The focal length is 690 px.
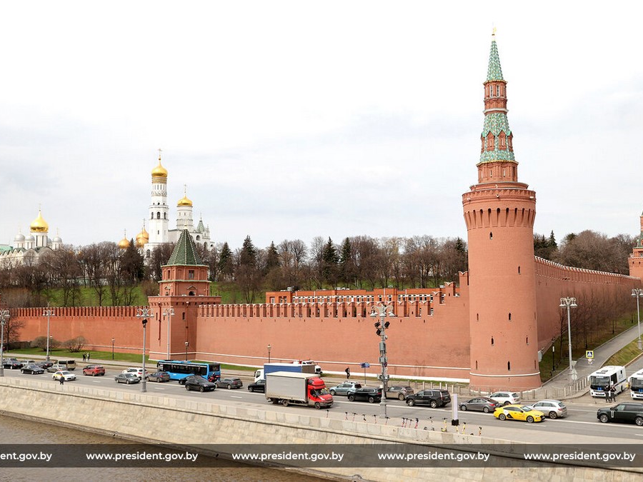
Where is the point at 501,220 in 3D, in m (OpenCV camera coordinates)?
(11.94, -1.37, 44.82)

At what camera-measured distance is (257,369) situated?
60.9 meters

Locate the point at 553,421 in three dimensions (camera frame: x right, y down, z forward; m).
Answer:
(11.47, 8.96, 33.36)

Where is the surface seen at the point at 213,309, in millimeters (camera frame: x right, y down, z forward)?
(-10462, 6709, 67713)

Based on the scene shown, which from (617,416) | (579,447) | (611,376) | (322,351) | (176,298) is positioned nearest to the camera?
(579,447)

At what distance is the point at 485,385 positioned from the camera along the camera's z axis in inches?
1720

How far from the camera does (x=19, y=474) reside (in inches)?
1357

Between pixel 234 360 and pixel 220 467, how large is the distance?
1184 inches

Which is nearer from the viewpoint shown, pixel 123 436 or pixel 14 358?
pixel 123 436

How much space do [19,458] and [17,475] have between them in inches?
126

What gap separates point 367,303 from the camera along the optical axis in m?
54.8

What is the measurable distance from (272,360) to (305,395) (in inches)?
914

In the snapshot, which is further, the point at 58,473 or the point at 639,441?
the point at 58,473

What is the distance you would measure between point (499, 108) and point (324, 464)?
27419mm

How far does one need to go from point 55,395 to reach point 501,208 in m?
32.6

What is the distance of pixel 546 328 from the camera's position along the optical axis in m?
54.5

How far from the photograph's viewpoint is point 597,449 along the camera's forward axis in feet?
79.6

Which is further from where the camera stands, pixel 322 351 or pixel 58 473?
pixel 322 351

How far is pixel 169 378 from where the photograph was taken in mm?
54331

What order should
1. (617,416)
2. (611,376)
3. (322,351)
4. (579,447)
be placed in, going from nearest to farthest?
(579,447) → (617,416) → (611,376) → (322,351)

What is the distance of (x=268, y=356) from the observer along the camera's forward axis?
6108 cm

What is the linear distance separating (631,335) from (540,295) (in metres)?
17.1

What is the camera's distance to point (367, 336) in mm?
53660
